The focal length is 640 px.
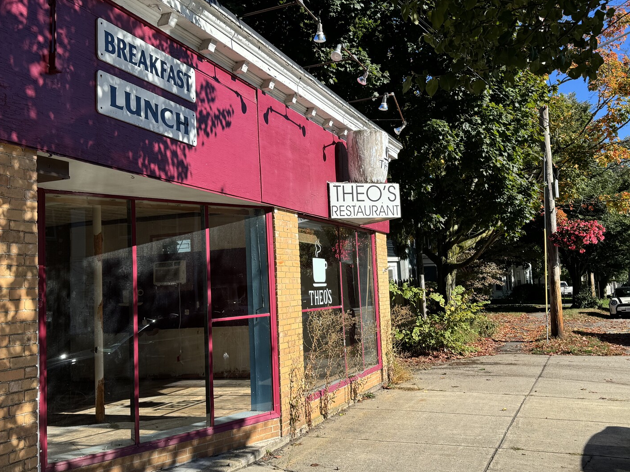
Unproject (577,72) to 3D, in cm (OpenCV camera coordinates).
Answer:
(241, -150, 575)

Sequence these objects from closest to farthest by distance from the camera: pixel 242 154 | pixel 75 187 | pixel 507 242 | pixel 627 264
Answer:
pixel 75 187 → pixel 242 154 → pixel 507 242 → pixel 627 264

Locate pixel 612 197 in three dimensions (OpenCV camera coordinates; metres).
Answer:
(12.09, -1.55, 25.48)

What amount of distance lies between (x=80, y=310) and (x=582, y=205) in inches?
1149

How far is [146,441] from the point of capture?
6341mm

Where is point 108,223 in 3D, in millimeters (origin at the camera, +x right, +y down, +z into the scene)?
(-2023, -128, 6352)

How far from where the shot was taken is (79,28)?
203 inches

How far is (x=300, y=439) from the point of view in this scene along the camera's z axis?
26.7ft

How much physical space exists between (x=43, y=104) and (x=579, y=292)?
118 feet

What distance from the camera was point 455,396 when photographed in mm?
10322

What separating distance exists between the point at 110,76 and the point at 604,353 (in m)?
14.0

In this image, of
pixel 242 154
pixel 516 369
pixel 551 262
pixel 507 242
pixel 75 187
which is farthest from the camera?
pixel 507 242

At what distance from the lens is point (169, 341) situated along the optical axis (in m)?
6.84

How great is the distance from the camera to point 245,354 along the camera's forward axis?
25.7 feet

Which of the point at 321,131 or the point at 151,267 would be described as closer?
the point at 151,267

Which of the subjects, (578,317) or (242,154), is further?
(578,317)

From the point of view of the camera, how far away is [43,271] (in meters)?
5.51

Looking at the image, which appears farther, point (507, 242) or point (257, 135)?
point (507, 242)

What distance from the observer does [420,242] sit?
18762 mm

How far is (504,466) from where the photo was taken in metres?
6.59

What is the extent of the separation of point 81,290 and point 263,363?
276cm

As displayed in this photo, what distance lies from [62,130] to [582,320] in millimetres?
23541

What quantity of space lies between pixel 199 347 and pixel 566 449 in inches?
168
